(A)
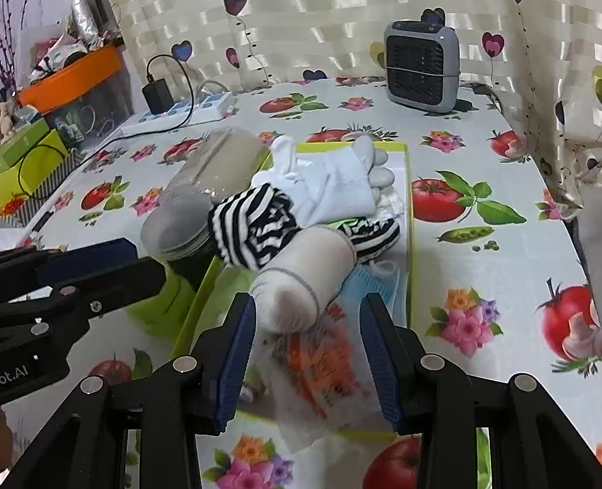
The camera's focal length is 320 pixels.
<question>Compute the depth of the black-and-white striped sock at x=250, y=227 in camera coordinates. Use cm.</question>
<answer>20.8 cm.</answer>
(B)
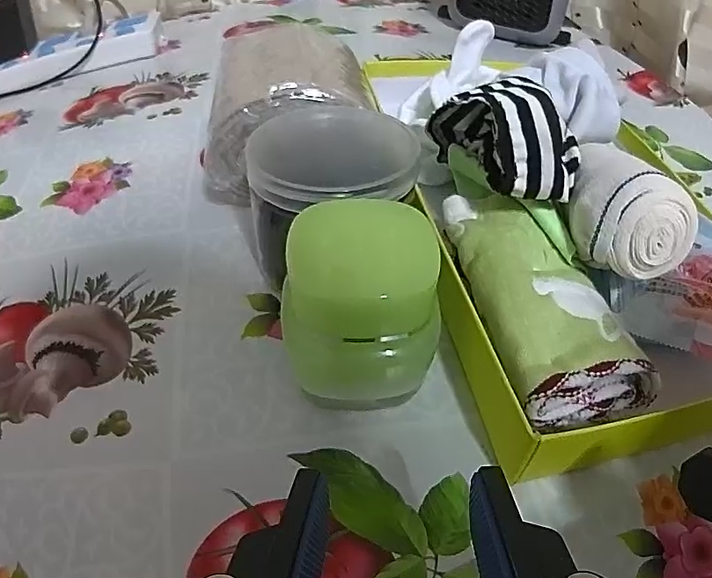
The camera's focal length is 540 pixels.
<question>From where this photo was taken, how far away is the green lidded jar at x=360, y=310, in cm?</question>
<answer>Roughly 15.4 cm.</answer>
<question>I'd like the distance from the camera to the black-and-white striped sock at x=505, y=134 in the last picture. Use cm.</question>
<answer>Maybe 19.1 cm.</answer>
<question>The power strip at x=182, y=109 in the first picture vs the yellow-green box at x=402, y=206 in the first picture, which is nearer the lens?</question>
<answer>The yellow-green box sits closer.</answer>
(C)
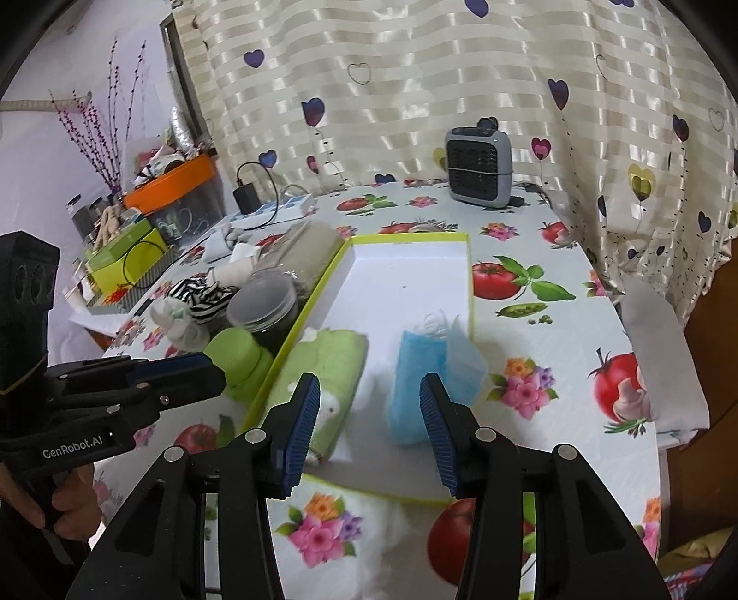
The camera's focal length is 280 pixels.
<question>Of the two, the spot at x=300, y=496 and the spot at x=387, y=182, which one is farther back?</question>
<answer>The spot at x=387, y=182 is deeper.</answer>
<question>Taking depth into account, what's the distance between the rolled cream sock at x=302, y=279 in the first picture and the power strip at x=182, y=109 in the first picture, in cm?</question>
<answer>Roughly 52.2 cm.</answer>
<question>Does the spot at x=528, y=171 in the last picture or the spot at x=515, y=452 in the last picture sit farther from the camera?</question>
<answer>I'd go with the spot at x=528, y=171 in the last picture.</answer>
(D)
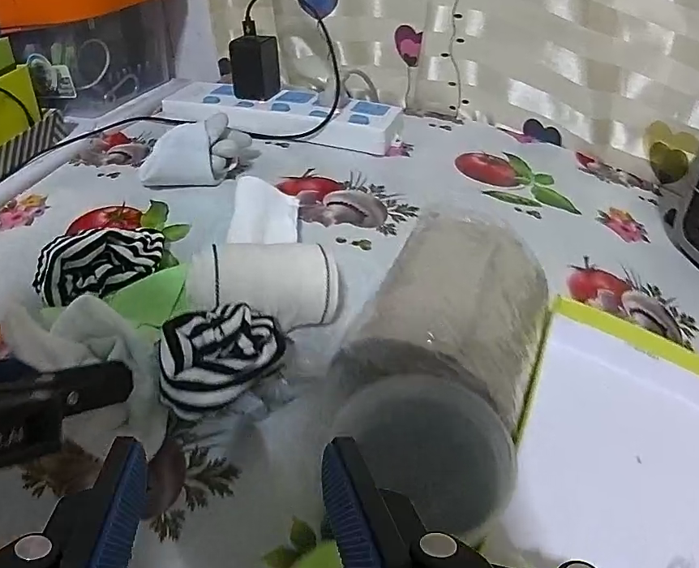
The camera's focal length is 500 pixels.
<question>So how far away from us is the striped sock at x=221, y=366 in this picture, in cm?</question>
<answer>I'd estimate 20.2 cm.</answer>
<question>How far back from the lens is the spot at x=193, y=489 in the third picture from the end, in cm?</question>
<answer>17.0 cm.</answer>
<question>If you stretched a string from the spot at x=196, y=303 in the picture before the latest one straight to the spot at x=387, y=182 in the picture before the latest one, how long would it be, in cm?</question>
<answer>~48.7 cm</answer>
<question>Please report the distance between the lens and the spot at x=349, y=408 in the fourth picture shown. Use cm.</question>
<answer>That's 17.6 cm.</answer>
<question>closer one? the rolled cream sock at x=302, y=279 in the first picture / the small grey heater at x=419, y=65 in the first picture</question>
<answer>That would be the rolled cream sock.</answer>
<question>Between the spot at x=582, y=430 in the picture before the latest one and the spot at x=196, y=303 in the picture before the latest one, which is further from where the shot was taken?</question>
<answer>I think the spot at x=196, y=303 in the picture before the latest one.</answer>
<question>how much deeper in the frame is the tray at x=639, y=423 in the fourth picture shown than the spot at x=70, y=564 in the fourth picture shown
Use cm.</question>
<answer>18.4 cm more distance.</answer>
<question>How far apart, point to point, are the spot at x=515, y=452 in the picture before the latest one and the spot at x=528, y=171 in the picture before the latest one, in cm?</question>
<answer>Roughly 61.2 cm.</answer>
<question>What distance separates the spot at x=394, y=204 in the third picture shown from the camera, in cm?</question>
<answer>I'd estimate 50.3 cm.</answer>
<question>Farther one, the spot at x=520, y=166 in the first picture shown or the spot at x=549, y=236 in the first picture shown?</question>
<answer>The spot at x=520, y=166 in the first picture shown is deeper.</answer>
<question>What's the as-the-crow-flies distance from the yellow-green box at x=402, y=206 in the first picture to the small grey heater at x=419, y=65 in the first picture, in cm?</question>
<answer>Roughly 24.7 cm in a straight line.</answer>
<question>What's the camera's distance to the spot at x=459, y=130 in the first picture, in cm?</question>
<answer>I'd estimate 37.6 cm.</answer>
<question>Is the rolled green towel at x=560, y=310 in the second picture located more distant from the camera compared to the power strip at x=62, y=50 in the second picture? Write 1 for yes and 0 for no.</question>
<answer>0</answer>
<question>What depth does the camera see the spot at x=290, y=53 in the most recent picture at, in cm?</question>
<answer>I'd say 56.2 cm.</answer>
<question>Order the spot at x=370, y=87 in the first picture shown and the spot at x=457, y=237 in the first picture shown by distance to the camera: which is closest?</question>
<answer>The spot at x=457, y=237 in the first picture shown, it seems.</answer>
